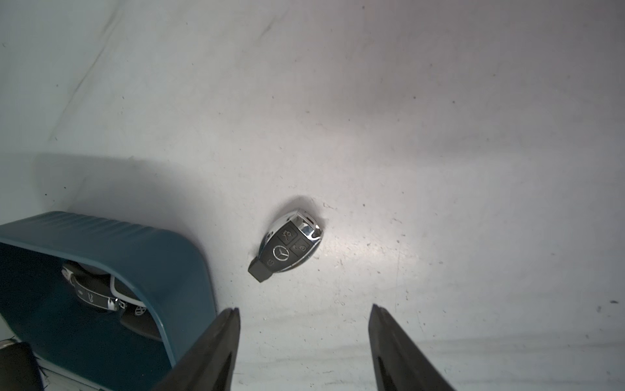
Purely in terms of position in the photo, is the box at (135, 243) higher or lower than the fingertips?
Higher.
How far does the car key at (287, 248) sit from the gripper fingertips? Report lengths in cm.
7.1 cm.
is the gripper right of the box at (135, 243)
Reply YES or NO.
YES.
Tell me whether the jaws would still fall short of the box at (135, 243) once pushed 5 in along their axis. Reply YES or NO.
NO.
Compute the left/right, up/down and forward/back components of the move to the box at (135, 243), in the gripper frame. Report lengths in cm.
13.6 cm to the left; 2.2 cm down; 7.7 cm forward.
